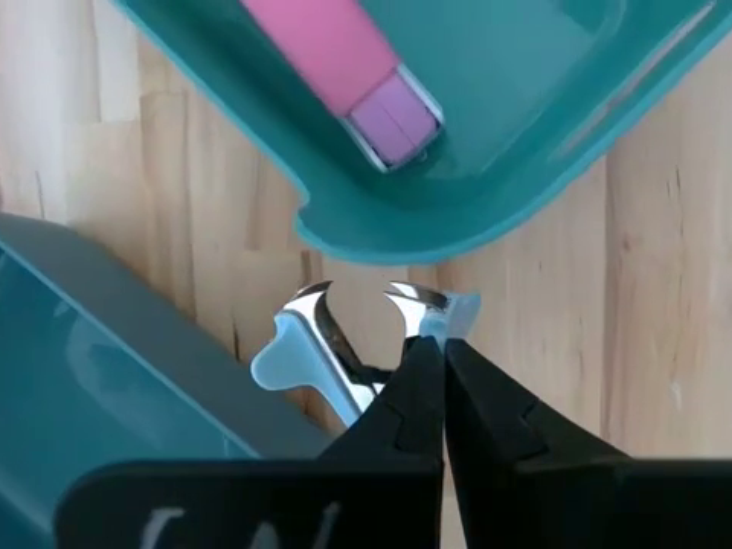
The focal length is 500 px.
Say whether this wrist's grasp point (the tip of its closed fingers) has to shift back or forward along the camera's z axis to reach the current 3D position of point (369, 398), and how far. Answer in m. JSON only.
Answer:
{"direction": "forward", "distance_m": 0.022}

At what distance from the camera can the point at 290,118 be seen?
232mm

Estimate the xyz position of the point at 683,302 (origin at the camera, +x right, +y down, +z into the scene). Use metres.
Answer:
(0.147, 0.013, 0.217)

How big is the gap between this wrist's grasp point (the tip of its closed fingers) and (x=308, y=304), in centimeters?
4.2

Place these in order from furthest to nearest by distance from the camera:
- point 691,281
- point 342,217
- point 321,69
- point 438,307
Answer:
point 691,281, point 321,69, point 342,217, point 438,307

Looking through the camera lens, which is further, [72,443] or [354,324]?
[72,443]

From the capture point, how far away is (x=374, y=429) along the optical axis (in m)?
0.066

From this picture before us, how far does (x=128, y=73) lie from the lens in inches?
10.36

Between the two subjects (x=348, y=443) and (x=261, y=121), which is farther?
(x=261, y=121)

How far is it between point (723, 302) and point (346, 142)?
7.46 inches

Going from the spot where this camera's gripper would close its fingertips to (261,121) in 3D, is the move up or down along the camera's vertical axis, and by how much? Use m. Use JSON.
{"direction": "up", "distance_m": 0.077}

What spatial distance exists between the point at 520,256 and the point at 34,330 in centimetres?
26.4

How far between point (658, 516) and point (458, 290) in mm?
205

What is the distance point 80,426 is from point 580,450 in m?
0.296

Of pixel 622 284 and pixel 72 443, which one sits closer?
pixel 622 284

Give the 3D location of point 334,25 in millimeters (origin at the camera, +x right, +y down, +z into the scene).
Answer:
(-11, -89, 177)

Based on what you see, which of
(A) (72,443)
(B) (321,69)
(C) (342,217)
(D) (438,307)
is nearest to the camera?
(D) (438,307)

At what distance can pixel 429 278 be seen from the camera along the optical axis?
24.1cm

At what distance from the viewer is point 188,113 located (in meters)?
0.259

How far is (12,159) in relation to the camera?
280 mm

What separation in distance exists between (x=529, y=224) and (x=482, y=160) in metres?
0.038

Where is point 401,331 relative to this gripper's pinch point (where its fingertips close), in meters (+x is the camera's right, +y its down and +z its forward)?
(0.001, 0.008, 0.137)

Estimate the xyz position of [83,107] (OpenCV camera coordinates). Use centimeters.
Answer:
(-14.9, -8.8, 27.0)

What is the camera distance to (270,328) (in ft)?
0.850

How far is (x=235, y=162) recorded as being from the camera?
0.256 metres

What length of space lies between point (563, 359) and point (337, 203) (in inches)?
5.30

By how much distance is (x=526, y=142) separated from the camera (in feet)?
0.726
